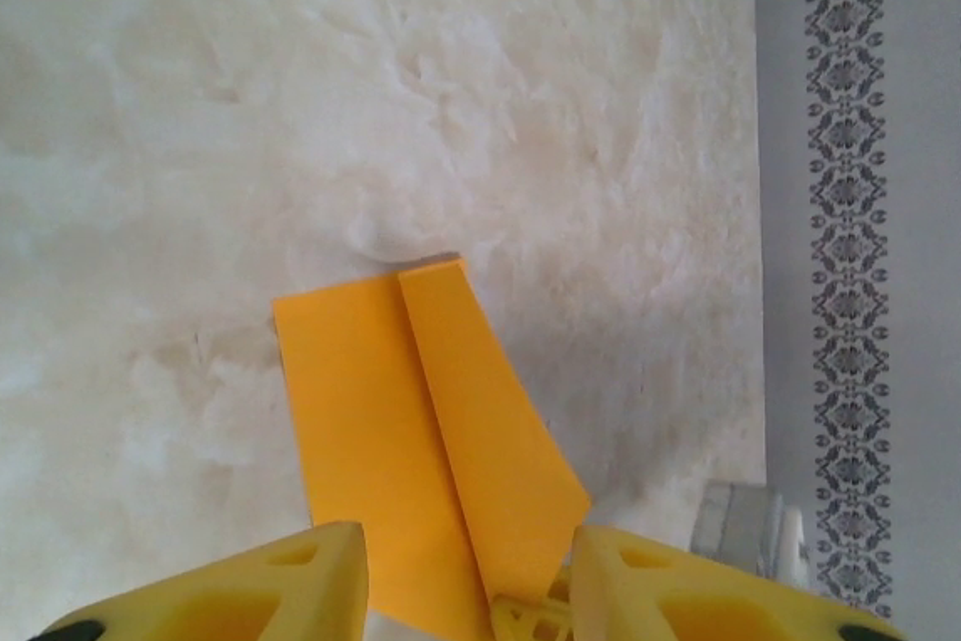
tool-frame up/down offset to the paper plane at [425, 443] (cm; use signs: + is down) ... +8.6
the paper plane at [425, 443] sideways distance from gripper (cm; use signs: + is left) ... +1.7
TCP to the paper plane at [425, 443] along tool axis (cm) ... 14.1
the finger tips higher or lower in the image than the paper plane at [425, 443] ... lower
